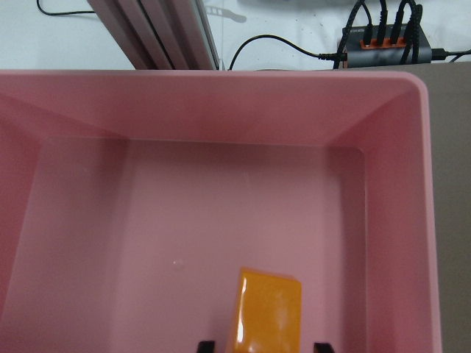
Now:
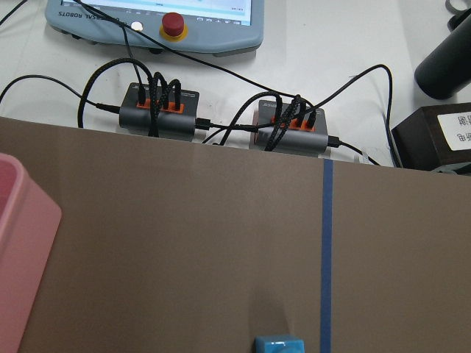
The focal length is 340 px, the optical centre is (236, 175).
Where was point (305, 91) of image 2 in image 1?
out of view
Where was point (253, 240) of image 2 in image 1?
out of view
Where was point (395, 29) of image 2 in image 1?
out of view
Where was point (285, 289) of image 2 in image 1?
out of view
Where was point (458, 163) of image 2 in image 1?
out of view
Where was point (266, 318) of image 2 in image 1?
out of view
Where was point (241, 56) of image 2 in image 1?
out of view
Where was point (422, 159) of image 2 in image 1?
out of view
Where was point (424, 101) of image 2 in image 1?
out of view
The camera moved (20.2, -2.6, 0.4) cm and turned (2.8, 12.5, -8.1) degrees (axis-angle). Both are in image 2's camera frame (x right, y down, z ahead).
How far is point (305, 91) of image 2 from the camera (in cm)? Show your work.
Same point in image 1: out of view, so can't triangulate
Depth ~ 50.5 cm
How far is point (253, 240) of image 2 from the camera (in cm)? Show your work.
Same point in image 1: out of view, so can't triangulate
Depth ~ 32.0 cm
